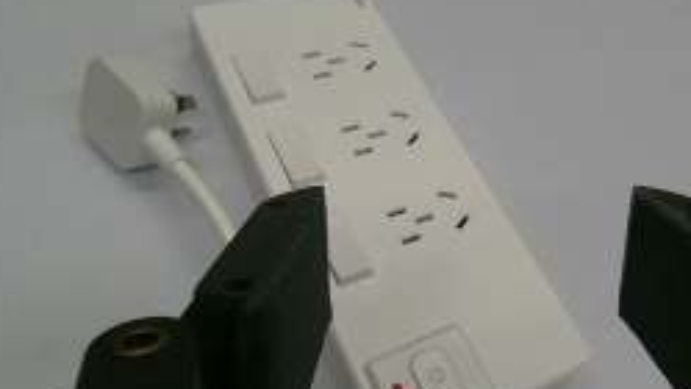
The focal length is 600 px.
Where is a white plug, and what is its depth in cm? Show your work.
Position in the image: (131, 109)
Edges: (125, 170), (142, 69)
Size in pixels = √((142 − 125)² + (170 − 69)²) = 102 px
Physical size ≈ 4.0 cm
Depth = focal length × physical size ÷ size in pixels = 600 × 4.0 ÷ 102 = 23.5 cm
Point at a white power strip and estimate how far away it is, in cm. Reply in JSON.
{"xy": [453, 332], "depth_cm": 21.4}
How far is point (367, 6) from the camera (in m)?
0.29
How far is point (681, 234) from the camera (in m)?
0.09
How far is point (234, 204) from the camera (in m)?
0.25
